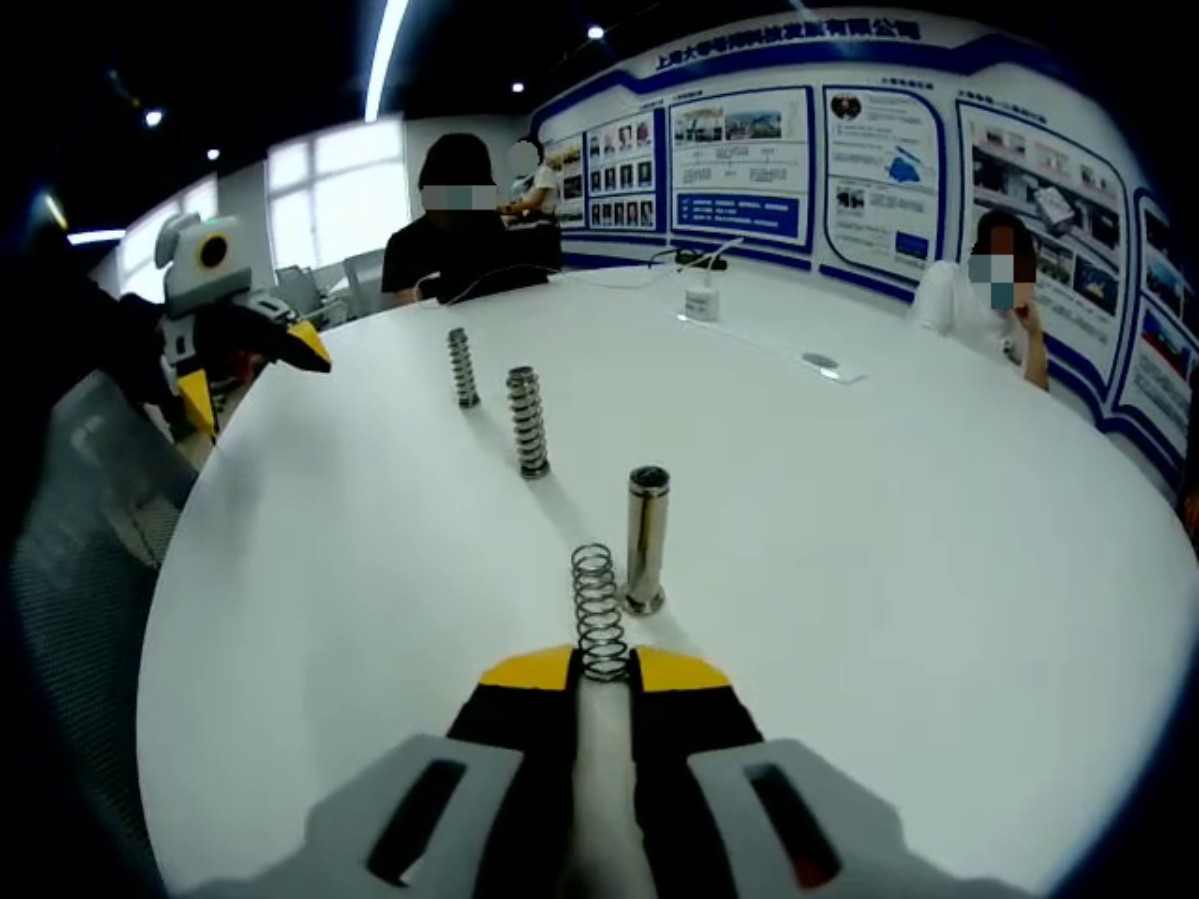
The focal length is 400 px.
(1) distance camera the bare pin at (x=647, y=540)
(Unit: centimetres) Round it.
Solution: 12 centimetres
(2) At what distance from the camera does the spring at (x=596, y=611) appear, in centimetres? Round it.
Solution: 13 centimetres
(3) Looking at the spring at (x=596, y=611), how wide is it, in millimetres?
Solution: 17 millimetres
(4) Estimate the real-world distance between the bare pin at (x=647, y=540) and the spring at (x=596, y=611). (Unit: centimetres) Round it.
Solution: 4 centimetres
